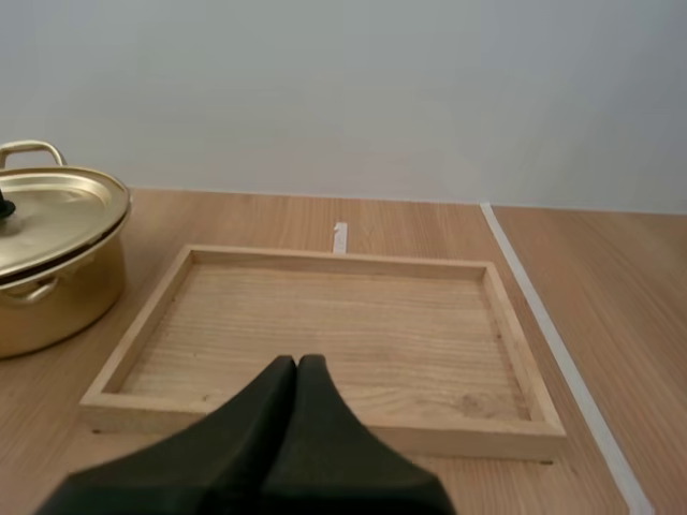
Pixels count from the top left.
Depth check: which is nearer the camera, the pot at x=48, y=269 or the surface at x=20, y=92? the pot at x=48, y=269
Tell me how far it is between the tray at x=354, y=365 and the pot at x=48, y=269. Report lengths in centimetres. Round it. about 19 cm
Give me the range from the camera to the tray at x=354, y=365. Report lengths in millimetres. about 271 mm
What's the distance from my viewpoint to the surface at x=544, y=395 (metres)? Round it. about 0.24 m
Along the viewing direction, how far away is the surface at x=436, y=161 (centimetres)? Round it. about 46 cm
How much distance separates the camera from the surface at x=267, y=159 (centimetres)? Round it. about 46 cm
